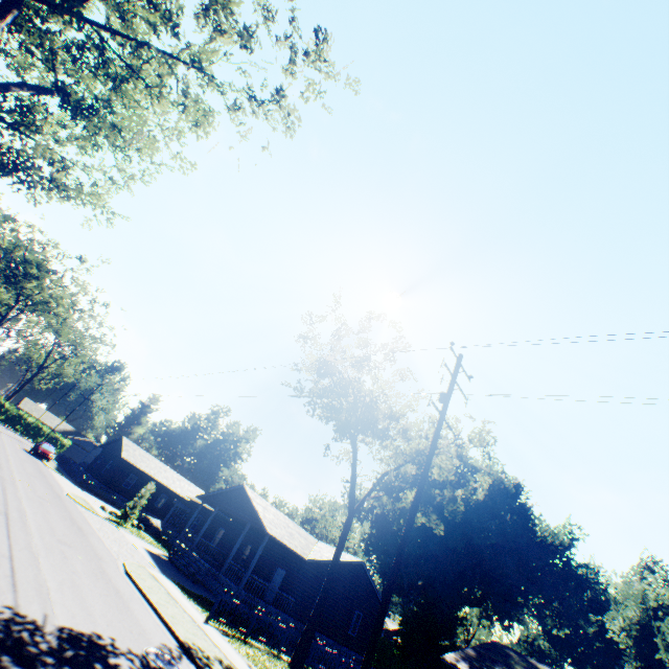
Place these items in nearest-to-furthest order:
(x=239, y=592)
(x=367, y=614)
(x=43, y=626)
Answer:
(x=43, y=626) < (x=239, y=592) < (x=367, y=614)

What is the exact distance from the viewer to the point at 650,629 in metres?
38.1

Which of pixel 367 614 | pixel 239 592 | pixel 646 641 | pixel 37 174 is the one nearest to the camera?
pixel 37 174

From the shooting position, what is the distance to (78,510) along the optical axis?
21797 mm

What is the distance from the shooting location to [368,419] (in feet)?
81.4

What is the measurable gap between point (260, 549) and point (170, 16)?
27.7 meters

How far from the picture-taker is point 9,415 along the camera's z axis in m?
58.2

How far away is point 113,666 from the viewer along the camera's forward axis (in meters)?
6.99

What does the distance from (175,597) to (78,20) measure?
2241cm

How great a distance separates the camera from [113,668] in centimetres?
692

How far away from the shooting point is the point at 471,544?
4091 cm

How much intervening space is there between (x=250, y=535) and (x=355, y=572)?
9.91 metres

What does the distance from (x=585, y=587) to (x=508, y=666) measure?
29.7m

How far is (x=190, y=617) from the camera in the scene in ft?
44.0

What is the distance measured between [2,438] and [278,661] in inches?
1537

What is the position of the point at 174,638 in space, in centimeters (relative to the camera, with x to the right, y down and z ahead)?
(-509, 964, 1062)

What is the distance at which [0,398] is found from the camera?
5747 centimetres

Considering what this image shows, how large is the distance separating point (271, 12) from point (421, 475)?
690 inches

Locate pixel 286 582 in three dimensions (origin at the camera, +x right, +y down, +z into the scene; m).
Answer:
(-3.56, 18.59, 25.05)

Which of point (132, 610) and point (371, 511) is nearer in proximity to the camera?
point (132, 610)

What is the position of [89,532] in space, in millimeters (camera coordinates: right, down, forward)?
(-12778, 10326, 17438)

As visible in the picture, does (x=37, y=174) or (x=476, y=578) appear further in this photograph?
(x=476, y=578)

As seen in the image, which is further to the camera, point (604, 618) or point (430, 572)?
point (604, 618)
